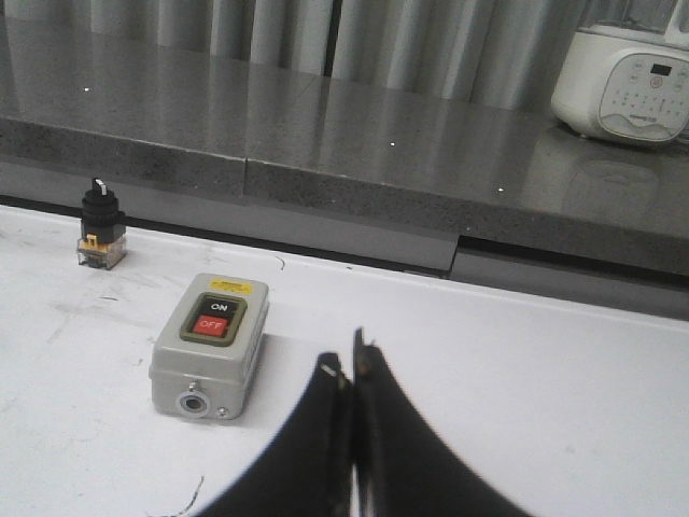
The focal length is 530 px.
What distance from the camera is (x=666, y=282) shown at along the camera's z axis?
0.55 m

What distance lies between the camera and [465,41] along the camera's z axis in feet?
3.39

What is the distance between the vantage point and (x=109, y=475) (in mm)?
289

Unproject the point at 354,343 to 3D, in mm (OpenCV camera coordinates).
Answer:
(11, 79, 433)

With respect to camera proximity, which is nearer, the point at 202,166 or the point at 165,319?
the point at 165,319

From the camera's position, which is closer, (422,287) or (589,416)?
(589,416)

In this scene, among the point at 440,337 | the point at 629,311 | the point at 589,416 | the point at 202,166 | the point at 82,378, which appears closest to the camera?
the point at 82,378

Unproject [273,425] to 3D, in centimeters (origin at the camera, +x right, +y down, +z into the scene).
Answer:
(-4.3, 11.5, 33.9)

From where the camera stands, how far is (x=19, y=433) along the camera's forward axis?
0.992ft

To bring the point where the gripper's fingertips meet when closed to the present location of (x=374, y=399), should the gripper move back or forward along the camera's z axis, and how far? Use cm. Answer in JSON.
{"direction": "back", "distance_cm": 2.7}

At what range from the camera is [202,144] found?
0.53m

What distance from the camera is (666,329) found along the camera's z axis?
0.54 meters

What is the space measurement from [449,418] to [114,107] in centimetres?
48.4

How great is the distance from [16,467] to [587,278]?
20.20 inches

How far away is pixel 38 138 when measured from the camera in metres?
0.51

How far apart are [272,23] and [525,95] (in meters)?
0.53

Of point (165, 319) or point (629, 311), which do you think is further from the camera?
point (629, 311)

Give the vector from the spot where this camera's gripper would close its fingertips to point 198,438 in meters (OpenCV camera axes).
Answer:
(-0.089, 0.084, 0.204)

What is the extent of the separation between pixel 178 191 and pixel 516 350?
0.36 metres

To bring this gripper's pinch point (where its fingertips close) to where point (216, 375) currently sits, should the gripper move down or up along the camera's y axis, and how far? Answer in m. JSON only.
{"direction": "down", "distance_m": 0.045}

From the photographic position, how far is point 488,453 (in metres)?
0.35

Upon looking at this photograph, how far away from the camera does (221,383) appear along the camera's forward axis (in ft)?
1.04

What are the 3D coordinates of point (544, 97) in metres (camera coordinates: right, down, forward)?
(0.416, -0.304, 1.094)

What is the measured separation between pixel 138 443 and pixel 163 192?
293 millimetres

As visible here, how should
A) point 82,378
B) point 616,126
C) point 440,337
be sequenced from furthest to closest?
point 616,126 > point 440,337 > point 82,378

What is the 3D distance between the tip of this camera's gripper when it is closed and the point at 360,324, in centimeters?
34.4

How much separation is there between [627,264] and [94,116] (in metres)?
0.56
